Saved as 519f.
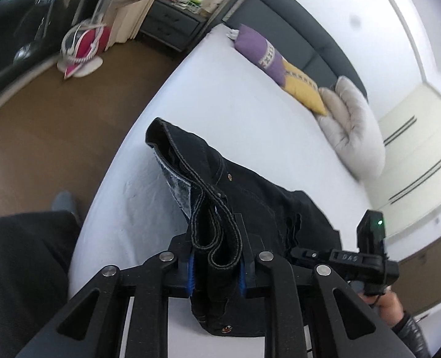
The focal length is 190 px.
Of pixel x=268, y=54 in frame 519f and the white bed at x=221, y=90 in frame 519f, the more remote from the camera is pixel x=268, y=54 in frame 519f.
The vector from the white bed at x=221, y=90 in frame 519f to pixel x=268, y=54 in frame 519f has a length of 0.752 meters.
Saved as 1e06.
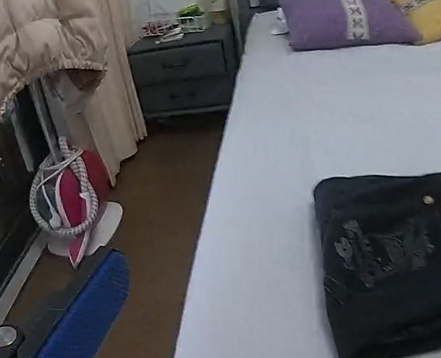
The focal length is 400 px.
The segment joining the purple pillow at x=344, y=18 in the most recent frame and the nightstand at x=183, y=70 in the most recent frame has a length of 0.864 meters.
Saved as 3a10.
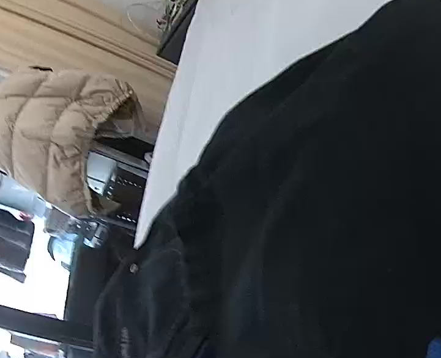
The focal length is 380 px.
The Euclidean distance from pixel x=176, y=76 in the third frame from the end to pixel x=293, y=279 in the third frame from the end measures 0.538 meters.
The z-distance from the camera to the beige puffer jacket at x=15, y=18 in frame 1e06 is 0.921 meters.
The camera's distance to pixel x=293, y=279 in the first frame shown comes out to 0.067 meters.
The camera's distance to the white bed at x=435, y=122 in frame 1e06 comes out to 0.626 meters.
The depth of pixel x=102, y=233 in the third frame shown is 1.612 meters.
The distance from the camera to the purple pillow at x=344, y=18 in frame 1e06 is 1.100 meters.
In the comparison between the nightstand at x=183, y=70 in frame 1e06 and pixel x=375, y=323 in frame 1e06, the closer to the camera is pixel x=375, y=323 in frame 1e06.
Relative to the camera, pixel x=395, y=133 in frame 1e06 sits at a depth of 0.617 meters.
